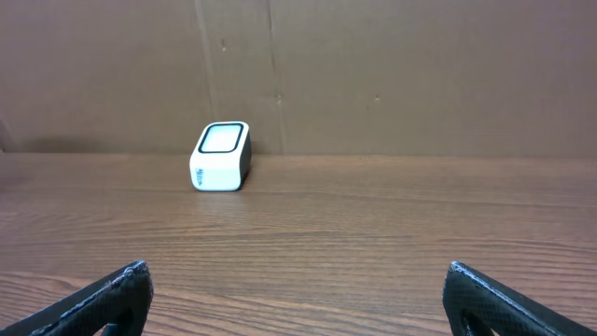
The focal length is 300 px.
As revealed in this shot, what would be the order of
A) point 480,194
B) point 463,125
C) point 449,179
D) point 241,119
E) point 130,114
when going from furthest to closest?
point 130,114, point 241,119, point 463,125, point 449,179, point 480,194

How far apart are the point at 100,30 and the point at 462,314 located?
79.2 cm

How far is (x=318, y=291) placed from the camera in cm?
31.8

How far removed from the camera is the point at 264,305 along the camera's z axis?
1.004ft

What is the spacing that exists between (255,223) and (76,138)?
2.076 ft

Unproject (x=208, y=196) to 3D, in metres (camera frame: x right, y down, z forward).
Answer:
(-0.149, 0.051, 0.518)

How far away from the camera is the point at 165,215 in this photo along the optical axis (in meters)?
0.473

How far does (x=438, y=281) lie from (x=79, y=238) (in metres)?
0.479

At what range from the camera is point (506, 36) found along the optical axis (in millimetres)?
488

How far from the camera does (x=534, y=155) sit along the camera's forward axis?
1.816ft

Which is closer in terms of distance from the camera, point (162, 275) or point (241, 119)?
point (162, 275)

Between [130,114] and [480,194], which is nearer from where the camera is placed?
[480,194]

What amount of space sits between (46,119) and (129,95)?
0.922 feet

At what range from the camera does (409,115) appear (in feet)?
1.876

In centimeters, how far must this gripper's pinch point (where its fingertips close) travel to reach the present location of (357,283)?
25.5

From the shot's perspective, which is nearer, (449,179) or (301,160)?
(449,179)

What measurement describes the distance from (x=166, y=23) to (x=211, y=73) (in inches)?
5.01

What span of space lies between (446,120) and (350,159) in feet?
0.627

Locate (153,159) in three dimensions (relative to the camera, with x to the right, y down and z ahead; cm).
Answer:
(-32.5, -1.7, 69.0)

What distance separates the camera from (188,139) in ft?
2.295

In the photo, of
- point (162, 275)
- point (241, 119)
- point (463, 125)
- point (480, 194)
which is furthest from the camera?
point (241, 119)

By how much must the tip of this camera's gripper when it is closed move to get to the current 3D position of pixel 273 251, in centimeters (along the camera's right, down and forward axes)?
(-2.7, 7.2, 28.5)

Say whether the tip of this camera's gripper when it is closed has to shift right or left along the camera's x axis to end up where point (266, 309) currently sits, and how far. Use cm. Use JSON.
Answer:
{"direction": "left", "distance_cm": 2.9}

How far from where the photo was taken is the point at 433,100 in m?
0.552

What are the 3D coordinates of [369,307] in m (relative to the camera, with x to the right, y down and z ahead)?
(0.073, 0.138, 0.296)

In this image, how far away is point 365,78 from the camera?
0.562 m

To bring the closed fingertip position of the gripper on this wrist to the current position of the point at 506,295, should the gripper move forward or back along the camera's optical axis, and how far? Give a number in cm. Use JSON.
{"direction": "back", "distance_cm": 2.5}
